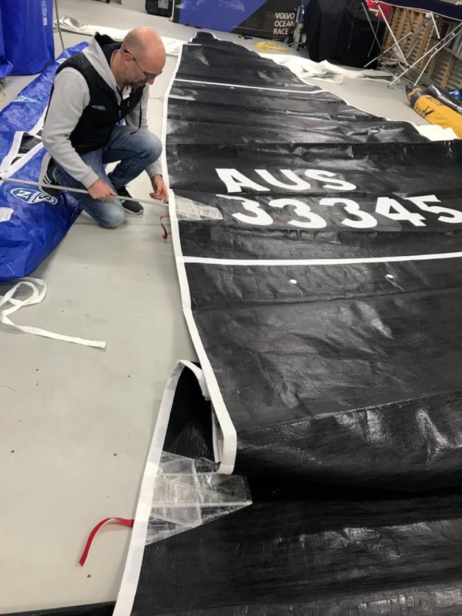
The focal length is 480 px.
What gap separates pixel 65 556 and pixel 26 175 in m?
1.56

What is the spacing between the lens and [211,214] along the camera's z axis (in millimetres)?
2074

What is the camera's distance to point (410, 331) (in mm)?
1603

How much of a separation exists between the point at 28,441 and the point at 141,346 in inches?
17.9

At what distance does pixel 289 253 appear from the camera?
193 centimetres

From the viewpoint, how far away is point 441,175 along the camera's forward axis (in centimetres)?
269

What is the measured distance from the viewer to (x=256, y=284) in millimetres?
1749

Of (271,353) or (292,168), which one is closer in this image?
(271,353)

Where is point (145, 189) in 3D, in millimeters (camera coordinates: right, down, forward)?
(-438, -608, 2443)

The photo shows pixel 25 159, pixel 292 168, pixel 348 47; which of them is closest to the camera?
pixel 25 159

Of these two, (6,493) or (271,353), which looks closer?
(6,493)

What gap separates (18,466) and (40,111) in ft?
6.86

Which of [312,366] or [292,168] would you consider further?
[292,168]

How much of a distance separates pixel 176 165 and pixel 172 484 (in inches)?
67.8

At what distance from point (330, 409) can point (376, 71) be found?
5474 millimetres

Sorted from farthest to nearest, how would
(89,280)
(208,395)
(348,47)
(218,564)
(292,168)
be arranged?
(348,47) → (292,168) → (89,280) → (208,395) → (218,564)

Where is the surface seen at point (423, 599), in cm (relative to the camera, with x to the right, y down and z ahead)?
(39, 59, 96)

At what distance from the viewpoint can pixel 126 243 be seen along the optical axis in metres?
2.01

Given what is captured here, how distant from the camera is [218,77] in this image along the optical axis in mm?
3826

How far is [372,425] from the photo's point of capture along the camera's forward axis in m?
1.20

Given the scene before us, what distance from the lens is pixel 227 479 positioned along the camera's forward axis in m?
1.15

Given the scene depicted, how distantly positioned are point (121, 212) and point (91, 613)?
4.98 feet

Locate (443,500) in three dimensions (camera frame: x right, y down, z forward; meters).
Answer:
(0.53, 0.48, 1.18)
